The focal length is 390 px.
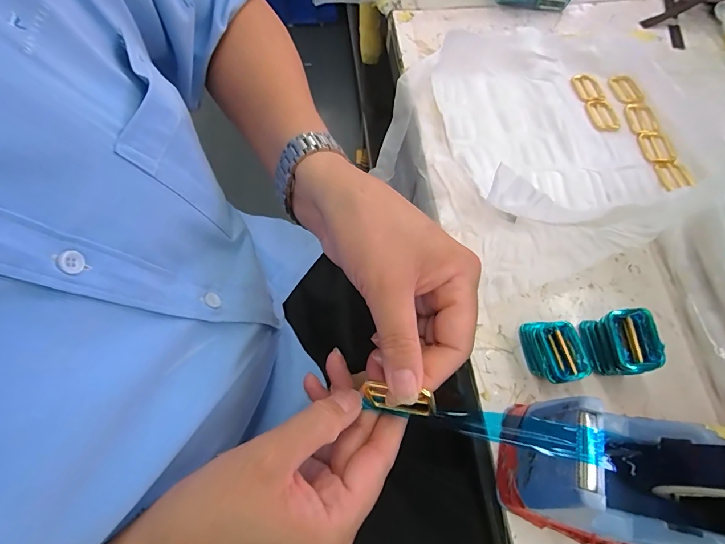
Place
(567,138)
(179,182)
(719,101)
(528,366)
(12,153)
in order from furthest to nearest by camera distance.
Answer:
(719,101), (567,138), (528,366), (179,182), (12,153)

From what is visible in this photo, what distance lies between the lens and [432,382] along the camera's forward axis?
22.4 cm

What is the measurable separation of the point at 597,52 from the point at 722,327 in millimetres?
359

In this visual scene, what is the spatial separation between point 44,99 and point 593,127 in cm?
48.6

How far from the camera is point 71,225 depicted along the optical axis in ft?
0.587

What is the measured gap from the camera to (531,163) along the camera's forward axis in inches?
15.84

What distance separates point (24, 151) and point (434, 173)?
0.330m

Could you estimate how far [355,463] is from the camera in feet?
0.725

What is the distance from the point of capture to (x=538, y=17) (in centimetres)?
54.6

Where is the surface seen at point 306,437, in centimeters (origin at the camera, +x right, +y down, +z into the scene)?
(-3.0, 9.0, 20.9)

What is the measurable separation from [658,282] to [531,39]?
1.082 feet

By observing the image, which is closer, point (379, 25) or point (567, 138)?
point (567, 138)

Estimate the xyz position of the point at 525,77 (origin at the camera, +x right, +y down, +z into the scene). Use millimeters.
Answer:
(198, -235, 471)

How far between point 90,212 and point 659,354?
0.363 meters

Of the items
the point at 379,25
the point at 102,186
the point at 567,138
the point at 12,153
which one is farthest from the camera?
the point at 379,25

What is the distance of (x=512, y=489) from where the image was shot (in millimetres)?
246

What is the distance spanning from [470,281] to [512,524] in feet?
0.572

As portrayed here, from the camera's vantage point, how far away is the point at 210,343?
0.250m

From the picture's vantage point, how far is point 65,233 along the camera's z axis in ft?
0.581

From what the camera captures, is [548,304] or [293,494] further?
[548,304]

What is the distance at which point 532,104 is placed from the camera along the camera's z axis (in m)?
0.449

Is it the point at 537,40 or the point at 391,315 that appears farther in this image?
the point at 537,40

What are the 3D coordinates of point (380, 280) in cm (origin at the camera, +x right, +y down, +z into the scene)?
(1.0, 0.5, 21.4)
